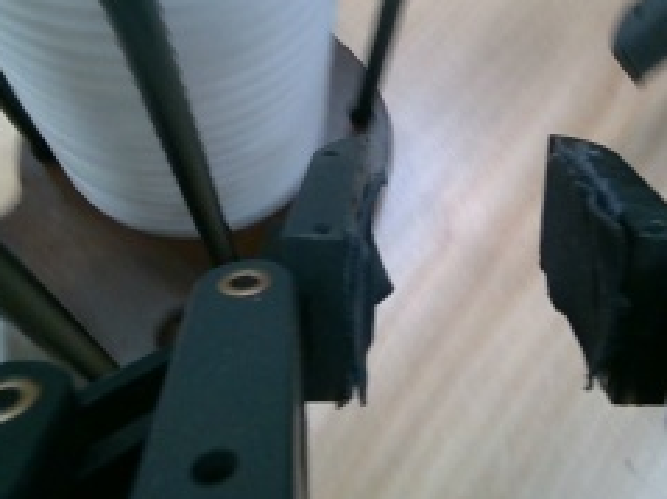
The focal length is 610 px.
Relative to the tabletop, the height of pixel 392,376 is 0 centimeters.
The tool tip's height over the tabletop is 7 centimeters.
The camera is 17 centimeters above the tabletop.
